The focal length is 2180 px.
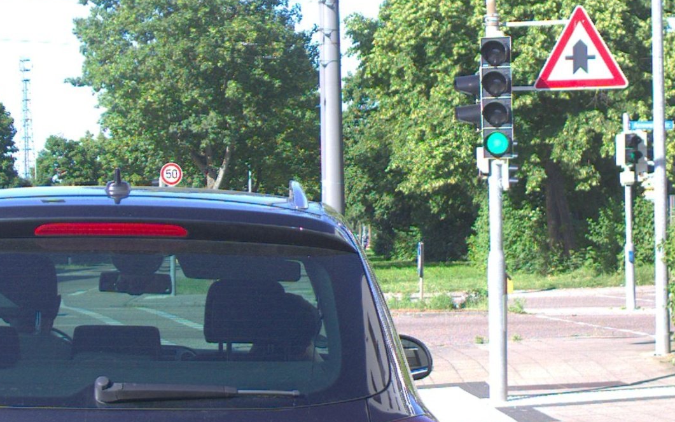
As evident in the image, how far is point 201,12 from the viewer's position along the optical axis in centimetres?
6683

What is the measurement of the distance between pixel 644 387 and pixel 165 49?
48339 mm

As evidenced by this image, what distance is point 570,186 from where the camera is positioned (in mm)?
52040

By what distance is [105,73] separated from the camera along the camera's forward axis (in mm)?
70930

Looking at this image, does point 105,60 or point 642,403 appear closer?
point 642,403

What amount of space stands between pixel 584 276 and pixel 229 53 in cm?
1918

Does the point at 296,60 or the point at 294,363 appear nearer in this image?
the point at 294,363

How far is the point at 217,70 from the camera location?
6741cm

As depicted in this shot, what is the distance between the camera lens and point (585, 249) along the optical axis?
172 feet

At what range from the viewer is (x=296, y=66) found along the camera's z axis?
68.3 metres

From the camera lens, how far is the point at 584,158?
4932cm

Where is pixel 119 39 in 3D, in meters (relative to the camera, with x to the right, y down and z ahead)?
(-7.03, -5.51, 70.22)

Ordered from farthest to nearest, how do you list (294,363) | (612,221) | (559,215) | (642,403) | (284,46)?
1. (284,46)
2. (559,215)
3. (612,221)
4. (642,403)
5. (294,363)

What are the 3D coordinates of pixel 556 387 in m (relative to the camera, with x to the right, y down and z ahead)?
(2.13, 1.70, 21.26)

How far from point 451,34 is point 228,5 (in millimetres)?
18602

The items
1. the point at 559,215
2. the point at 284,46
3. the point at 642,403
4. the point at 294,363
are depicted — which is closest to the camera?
the point at 294,363

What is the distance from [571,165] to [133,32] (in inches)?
888

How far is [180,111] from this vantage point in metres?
70.7

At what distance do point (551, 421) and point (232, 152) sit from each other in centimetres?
5251

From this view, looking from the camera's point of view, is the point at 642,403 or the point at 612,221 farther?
the point at 612,221

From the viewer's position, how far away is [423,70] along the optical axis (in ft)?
171

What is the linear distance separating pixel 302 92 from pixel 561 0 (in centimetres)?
2034

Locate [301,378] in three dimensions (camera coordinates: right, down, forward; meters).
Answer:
(-0.08, 0.38, 4.95)
